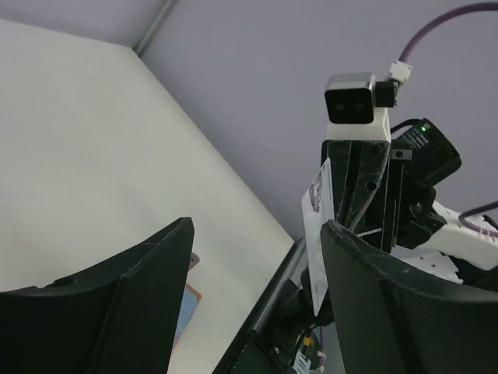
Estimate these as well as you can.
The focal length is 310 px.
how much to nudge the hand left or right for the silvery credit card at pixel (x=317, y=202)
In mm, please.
36 right
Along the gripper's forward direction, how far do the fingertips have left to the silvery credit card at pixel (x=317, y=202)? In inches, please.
1.0
